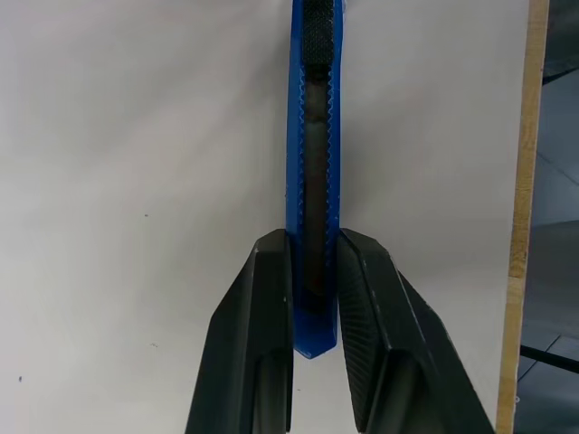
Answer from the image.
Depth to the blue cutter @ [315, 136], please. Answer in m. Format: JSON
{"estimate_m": 0.094}

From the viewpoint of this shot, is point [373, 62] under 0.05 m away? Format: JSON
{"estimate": false}

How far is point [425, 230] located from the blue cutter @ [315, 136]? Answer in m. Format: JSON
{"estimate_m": 0.044}

